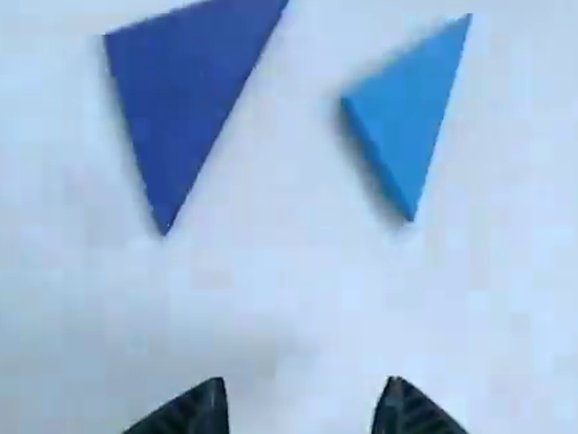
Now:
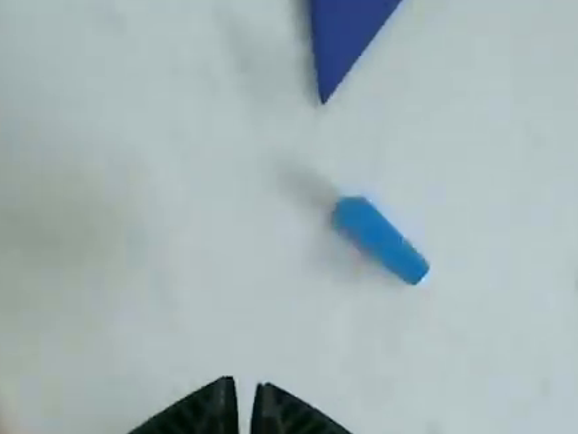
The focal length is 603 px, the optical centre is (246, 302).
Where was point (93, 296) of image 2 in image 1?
out of view
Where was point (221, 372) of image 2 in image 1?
out of view
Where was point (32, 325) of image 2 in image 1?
out of view
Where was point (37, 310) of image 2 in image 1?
out of view
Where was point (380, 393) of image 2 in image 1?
out of view
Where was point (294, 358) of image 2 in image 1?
out of view
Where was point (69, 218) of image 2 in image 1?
out of view
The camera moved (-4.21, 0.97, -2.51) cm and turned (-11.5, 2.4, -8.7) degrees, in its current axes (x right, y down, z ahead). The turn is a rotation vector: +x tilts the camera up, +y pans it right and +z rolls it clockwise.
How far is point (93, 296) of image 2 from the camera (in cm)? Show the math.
Match in image 1: out of view, so can't triangulate
Depth by eye ≈ 20.2 cm
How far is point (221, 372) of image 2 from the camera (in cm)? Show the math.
Match in image 1: out of view, so can't triangulate
Depth by eye ≈ 21.0 cm
